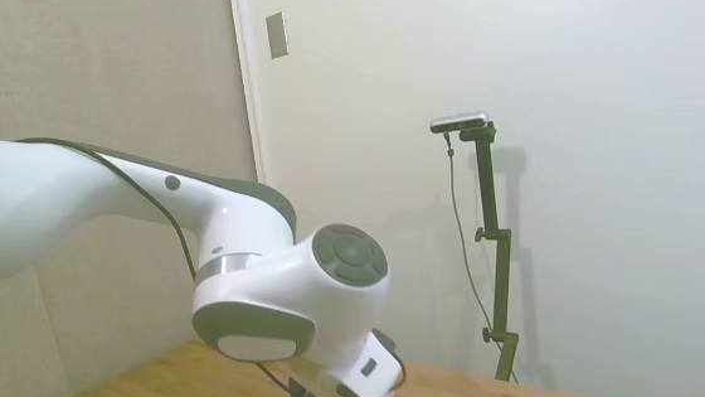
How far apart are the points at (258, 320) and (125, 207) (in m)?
0.168
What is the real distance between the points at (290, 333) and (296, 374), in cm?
19.1
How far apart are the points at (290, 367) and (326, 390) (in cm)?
5.4
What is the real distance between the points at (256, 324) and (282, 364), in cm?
20.5
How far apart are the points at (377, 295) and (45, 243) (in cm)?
26.5
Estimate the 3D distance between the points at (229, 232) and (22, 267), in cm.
17.0
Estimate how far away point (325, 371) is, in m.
0.502
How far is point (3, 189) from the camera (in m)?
0.336
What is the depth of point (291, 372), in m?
0.603
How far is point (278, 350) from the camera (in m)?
0.440
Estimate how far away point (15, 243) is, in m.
0.348
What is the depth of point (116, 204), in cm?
45.0
